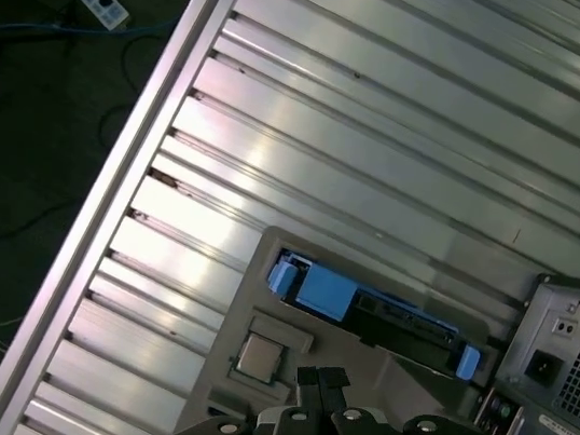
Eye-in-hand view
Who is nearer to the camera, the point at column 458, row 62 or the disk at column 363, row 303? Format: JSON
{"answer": "disk at column 363, row 303"}

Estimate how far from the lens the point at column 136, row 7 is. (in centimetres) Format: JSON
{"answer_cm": 123.1}

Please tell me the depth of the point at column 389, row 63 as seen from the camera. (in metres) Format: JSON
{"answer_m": 0.392}

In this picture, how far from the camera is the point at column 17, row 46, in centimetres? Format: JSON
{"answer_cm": 120.0}

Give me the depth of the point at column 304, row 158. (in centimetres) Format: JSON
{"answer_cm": 38.4}

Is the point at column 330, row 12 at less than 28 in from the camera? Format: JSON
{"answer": true}

